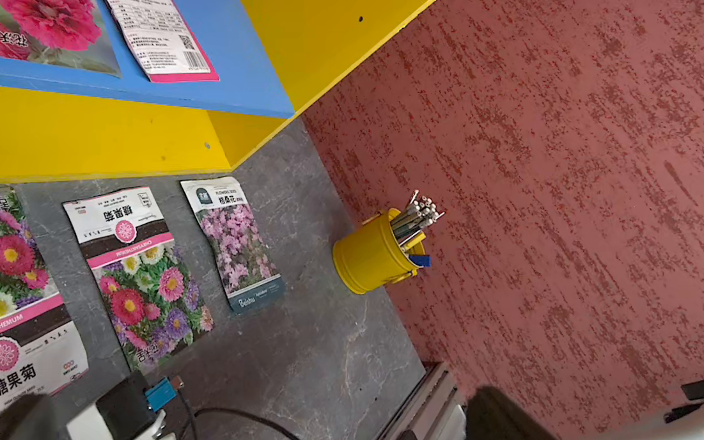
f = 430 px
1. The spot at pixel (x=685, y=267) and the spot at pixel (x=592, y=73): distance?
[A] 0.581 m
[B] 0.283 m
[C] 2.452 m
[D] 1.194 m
B
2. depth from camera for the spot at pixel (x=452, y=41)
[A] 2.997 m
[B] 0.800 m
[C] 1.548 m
B
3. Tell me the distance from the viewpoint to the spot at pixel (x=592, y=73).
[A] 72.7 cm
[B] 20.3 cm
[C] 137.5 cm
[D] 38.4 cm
A
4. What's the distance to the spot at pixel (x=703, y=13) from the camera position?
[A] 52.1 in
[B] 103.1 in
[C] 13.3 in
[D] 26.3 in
D
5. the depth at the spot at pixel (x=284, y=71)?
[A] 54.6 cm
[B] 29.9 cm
A
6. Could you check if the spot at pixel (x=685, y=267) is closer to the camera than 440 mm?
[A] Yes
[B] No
B
